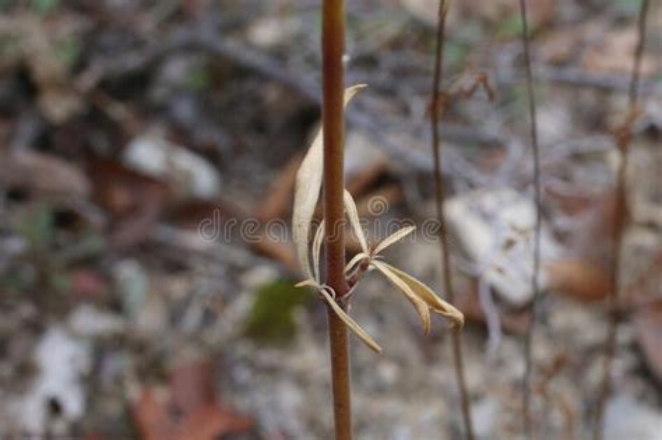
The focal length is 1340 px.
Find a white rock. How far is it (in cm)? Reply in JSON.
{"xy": [500, 239], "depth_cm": 51.3}
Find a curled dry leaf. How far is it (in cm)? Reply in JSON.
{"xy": [310, 192], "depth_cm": 30.4}
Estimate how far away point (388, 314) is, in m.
0.561
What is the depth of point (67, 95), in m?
0.616
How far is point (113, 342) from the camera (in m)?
0.538
